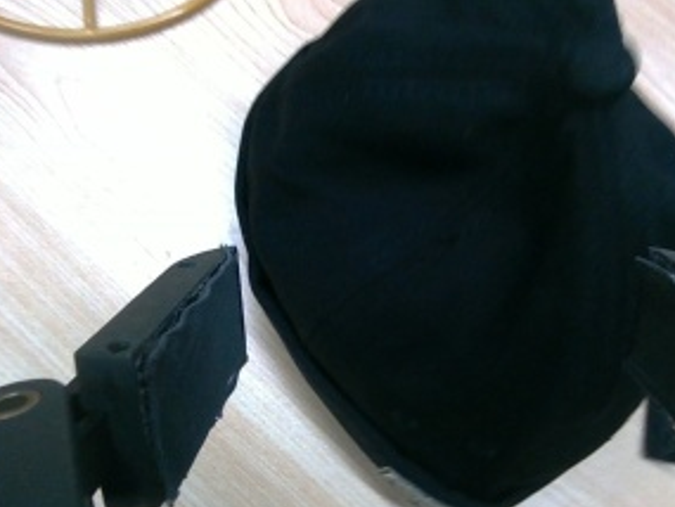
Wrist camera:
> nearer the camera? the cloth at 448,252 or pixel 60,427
Pixel 60,427
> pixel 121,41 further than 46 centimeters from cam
Nope
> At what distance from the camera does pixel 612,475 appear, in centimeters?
19.9 centimeters
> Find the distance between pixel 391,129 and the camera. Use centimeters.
14.7 centimeters
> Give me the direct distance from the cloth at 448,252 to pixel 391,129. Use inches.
1.6 inches
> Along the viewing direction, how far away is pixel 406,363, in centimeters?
15.8 centimeters
